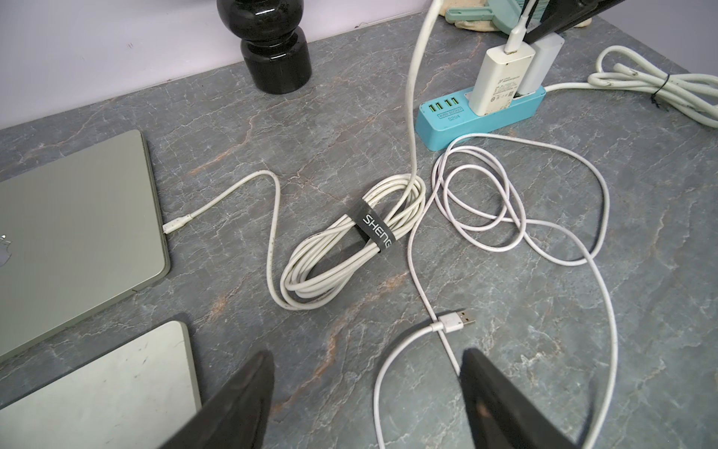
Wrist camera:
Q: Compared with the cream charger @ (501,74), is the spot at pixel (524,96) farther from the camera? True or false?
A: true
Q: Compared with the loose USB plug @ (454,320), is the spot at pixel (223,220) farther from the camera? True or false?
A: true
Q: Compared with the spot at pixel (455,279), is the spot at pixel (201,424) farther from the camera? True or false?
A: false
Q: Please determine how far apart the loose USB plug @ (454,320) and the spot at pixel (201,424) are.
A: 19.8cm
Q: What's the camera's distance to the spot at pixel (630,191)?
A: 27.7cm
